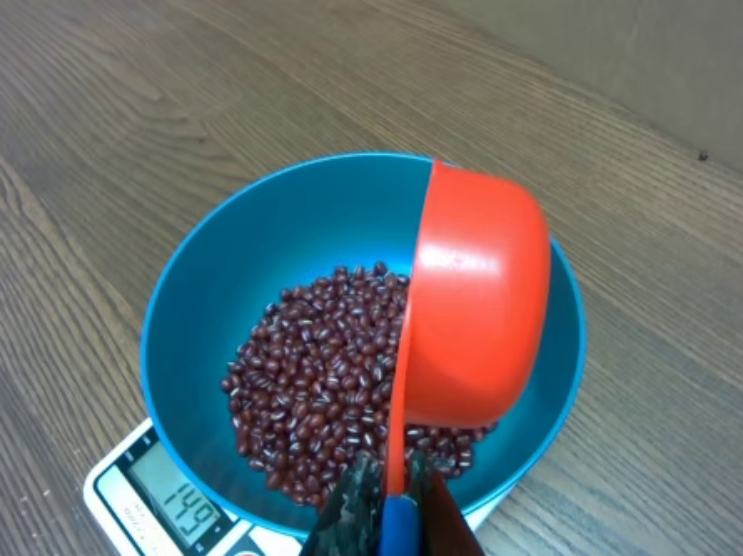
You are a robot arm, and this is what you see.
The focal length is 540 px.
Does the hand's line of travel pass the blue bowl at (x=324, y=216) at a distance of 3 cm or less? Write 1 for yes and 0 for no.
0
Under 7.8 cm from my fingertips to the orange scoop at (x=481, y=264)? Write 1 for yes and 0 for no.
1
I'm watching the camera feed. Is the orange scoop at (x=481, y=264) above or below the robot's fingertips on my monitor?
In the image, the orange scoop at (x=481, y=264) is above the robot's fingertips.
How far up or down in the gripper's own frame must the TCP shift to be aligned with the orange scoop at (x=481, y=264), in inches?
The gripper should go 1.2 in up.
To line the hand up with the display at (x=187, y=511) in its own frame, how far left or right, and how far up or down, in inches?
Move the gripper 4.1 in to the left and 4.9 in down.
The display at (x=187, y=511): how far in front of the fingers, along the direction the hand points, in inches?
The display at (x=187, y=511) is 4.5 in ahead.
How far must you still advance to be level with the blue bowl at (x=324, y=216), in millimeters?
The blue bowl at (x=324, y=216) is 188 mm ahead.
